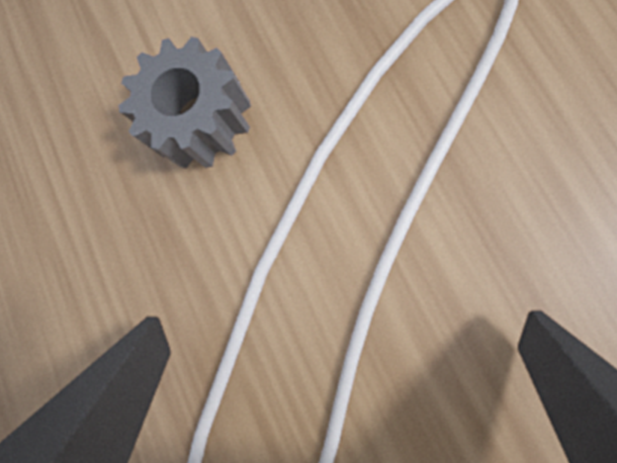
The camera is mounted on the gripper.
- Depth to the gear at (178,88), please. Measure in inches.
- Approximately 5.4 inches.
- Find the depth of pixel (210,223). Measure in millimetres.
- Approximately 134 millimetres.
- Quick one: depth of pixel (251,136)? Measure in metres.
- Approximately 0.138 metres.
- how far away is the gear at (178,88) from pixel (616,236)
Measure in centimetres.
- Approximately 15.0 centimetres.
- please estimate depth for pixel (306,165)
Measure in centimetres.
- Approximately 13.2 centimetres.
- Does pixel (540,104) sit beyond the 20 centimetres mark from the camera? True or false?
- False.
